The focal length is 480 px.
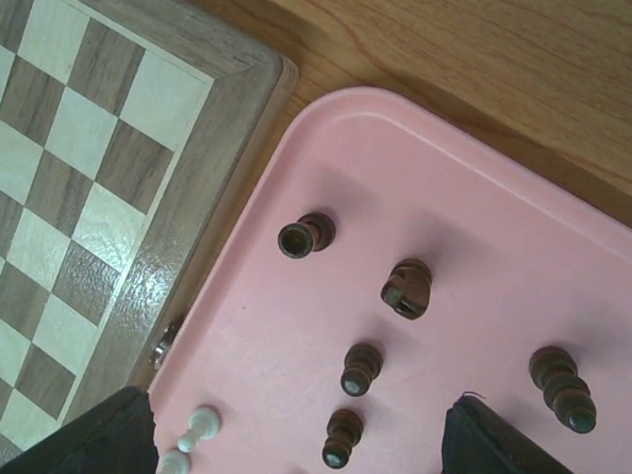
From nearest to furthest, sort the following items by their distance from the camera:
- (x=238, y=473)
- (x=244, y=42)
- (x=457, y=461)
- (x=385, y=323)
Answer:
1. (x=457, y=461)
2. (x=244, y=42)
3. (x=385, y=323)
4. (x=238, y=473)

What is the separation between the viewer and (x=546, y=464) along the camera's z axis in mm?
65

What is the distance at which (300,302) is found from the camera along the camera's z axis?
215 millimetres

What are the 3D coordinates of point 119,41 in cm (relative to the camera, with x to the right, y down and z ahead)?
(-8.1, -8.0, 19.5)

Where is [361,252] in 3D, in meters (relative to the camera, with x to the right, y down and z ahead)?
(0.019, 0.007, 0.204)

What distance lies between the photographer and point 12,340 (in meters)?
0.23

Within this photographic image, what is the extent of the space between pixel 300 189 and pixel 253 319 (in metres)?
0.06

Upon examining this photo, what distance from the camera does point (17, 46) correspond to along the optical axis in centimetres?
20.8

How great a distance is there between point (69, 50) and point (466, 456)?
0.699 feet

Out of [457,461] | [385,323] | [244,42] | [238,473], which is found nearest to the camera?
[457,461]

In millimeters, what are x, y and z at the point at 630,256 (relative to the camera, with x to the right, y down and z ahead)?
(114, 7, 177)

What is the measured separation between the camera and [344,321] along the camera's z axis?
0.691ft

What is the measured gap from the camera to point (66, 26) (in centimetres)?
20.0

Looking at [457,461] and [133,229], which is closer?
[457,461]

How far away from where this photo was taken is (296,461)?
227mm

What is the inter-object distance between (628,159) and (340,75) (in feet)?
0.37

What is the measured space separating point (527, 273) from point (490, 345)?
0.03 metres

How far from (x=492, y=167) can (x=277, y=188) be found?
0.281 feet

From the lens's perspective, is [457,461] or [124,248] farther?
[124,248]

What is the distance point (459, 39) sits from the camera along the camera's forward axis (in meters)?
0.19

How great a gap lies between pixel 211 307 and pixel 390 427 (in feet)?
0.32

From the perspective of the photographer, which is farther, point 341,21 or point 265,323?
point 265,323

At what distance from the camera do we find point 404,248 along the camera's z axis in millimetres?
199
